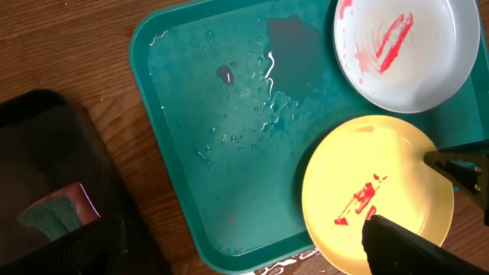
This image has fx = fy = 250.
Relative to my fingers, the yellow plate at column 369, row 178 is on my right.
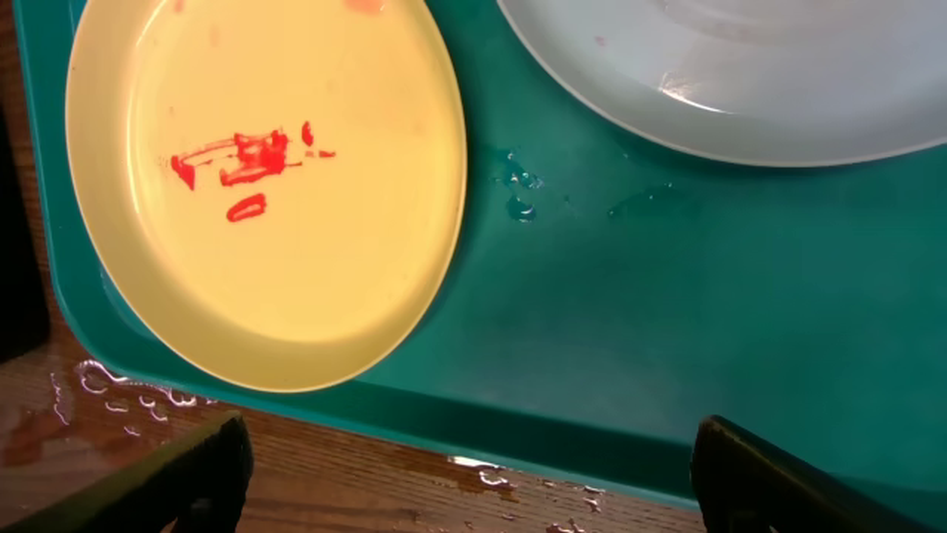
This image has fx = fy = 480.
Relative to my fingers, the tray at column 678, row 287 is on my right.
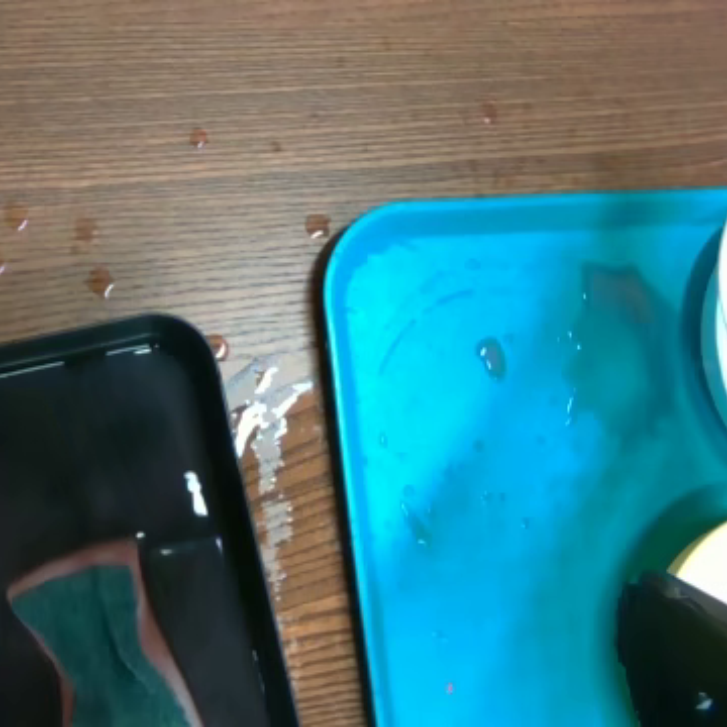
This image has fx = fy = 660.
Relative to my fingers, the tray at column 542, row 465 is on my right.
